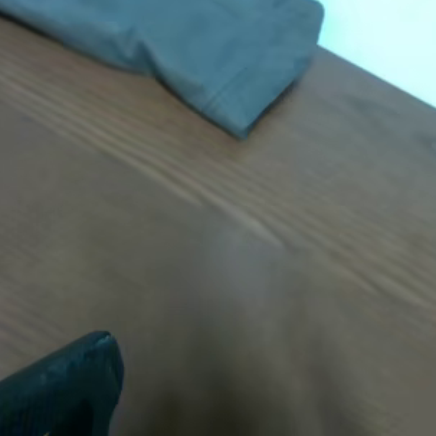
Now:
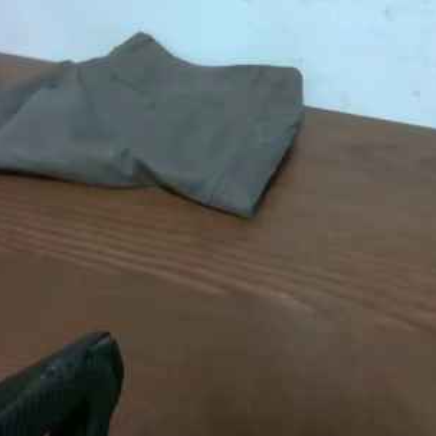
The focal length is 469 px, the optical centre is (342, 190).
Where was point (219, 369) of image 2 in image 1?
[179, 275]
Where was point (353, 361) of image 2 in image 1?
[308, 303]
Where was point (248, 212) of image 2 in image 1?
[240, 131]
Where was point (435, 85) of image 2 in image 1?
out of view
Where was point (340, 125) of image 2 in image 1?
[347, 75]
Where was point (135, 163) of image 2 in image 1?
[138, 47]
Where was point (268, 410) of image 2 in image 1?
[218, 327]
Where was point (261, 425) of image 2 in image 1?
[208, 338]
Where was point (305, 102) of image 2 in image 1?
[319, 41]
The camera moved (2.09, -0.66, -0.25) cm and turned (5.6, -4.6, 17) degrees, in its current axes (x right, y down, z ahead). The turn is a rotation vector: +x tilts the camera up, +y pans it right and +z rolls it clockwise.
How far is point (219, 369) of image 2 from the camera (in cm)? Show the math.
Same point in image 1: (179, 275)
Lens distortion: small
Corrected for the turn = (179, 275) rotated by (-5.6, 4.6, -17) degrees = (254, 359)
Parallax in x = 254 − 219 = 35 px
Pixels from centre = 254 − 342 = -88 px
Depth = (focal length × move right − pixels from centre × move ahead) / parallax = (469 × 2.09 − (-88) × (-0.25)) / 35 = (980.21 − 22) / 35 = 958.21 / 35 = 27.4 cm
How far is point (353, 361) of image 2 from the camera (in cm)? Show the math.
Same point in image 1: (308, 303)
Lens distortion: small
Corrected for the turn = (308, 303) rotated by (-5.6, 4.6, -17) degrees = (387, 352)
Parallax in x = 387 − 353 = 34 px
Pixels from centre = 387 − 342 = 45 px
Depth = (focal length × move right − pixels from centre × move ahead) / parallax = (469 × 2.09 − 45 × (-0.25)) / 34 = (980.21 − (-11.25)) / 34 = 991.46 / 34 = 29.2 cm
